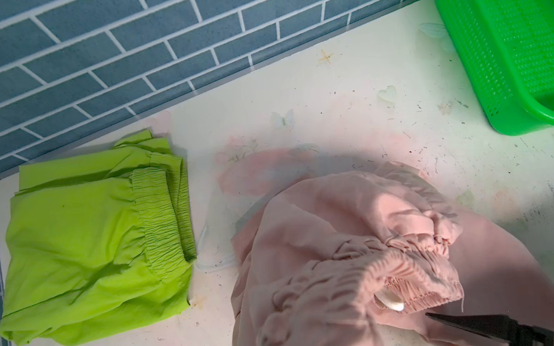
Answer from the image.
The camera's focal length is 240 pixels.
[request] Which sits in front relative to the camera, pixel (33,167) or the lime-green shorts at (98,242)?
[reply] lime-green shorts at (98,242)
[request] Which sits in front relative to the camera, pixel (237,263) or pixel (308,91)?
[reply] pixel (237,263)
[request] Which sits in front relative to the camera, pixel (71,6) or pixel (220,97)?
[reply] pixel (71,6)
[request] How much distance separates the camera from pixel (246,164) (cm)? Number only.
[reply] 42.9
[request] What's the length of the vector from pixel (17,138) to pixel (246,164) (cm)? Number only.
[reply] 37.0
[request] How far into the scene is pixel (17,138), counting from the camera (cm)? Number only.
[reply] 43.0
